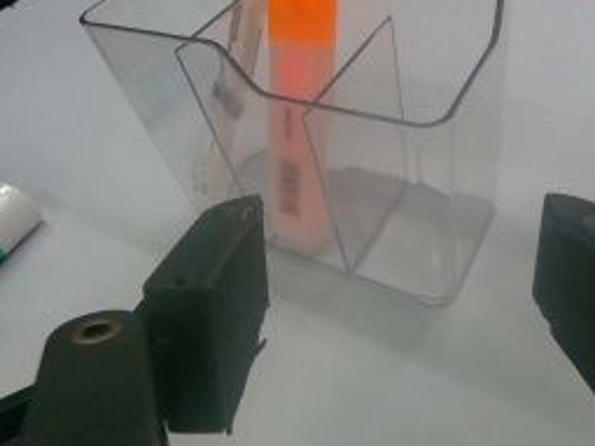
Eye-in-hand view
The camera is separated from the spot at pixel (187,351) by 76 millimetres.
The image puts the orange marker at (302,26) at a depth of 174 millimetres.
When the spot at pixel (297,201) and the spot at pixel (537,155) are compared by camera distance, the farther is the spot at pixel (537,155).
The spot at pixel (283,283) appears at a camera distance of 212 millimetres.
From the lens, the spot at pixel (353,297) is about 199 millimetres away.
The spot at pixel (327,57) sits 177 millimetres from the camera.
